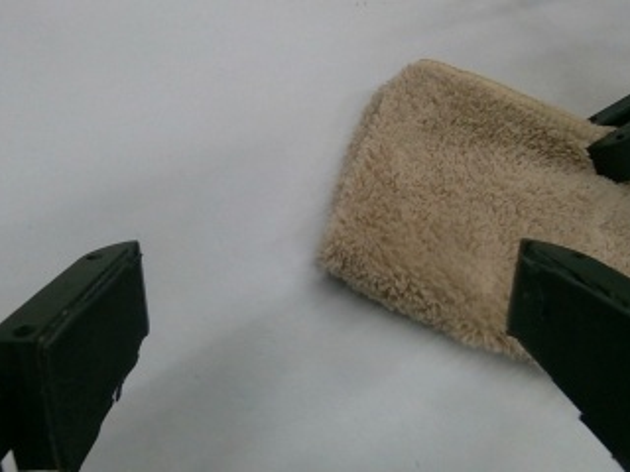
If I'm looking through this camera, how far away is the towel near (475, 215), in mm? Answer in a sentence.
It's roughly 186 millimeters from the lens.
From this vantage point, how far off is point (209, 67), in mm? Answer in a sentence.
Point (209, 67) sits about 219 millimeters away.
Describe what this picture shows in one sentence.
A fluffy tan cloth lies on a plain white surface, with dark gripper fingers at the lower left and right and another dark object touching the cloth at the right edge.
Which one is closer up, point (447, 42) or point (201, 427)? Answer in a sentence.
Point (201, 427) is closer.
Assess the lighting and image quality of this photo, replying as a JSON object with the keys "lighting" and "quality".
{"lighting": "soft and diffuse, with faint shadows", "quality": "somewhat soft and grainy, but the main shapes are clear"}
